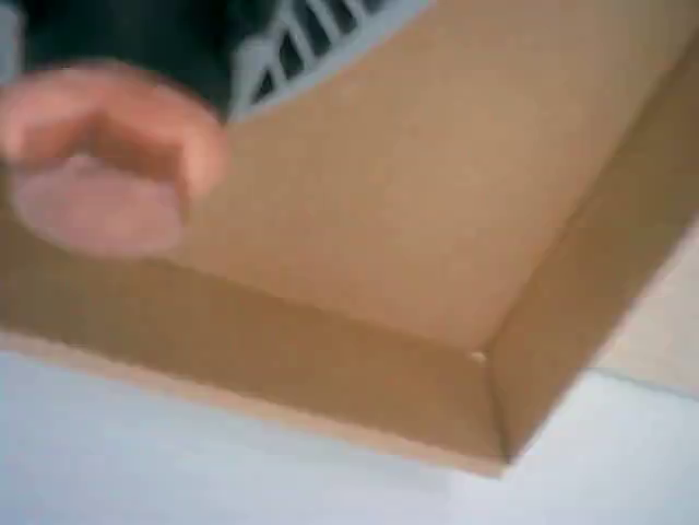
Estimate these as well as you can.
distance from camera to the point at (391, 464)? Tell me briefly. The point at (391, 464) is at a depth of 23.3 centimeters.
